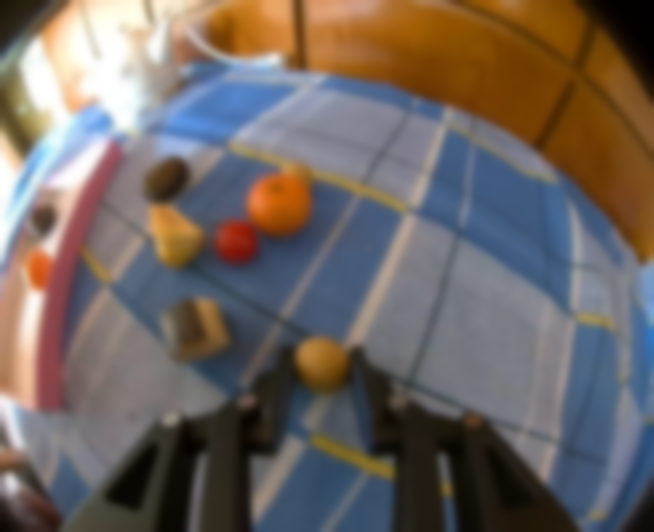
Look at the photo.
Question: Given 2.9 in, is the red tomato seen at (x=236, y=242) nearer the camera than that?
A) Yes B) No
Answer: B) No

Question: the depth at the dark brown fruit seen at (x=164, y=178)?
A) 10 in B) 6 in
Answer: B) 6 in

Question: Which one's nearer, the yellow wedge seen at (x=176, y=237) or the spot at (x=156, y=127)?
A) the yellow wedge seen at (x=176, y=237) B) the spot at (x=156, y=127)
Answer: A) the yellow wedge seen at (x=176, y=237)

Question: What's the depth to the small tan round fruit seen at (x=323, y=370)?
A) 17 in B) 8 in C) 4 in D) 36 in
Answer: C) 4 in

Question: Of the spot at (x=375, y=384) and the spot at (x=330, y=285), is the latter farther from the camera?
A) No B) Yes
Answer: B) Yes

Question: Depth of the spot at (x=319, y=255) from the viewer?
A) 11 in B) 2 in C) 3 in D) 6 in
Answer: D) 6 in

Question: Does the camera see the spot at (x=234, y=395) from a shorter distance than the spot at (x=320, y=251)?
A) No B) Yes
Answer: B) Yes

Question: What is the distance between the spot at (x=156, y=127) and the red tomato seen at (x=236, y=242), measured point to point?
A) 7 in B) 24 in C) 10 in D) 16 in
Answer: C) 10 in

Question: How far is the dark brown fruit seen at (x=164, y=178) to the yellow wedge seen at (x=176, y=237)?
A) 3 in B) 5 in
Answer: A) 3 in

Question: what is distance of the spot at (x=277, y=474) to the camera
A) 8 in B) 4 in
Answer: B) 4 in

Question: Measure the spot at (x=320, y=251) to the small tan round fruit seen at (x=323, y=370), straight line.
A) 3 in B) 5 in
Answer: A) 3 in

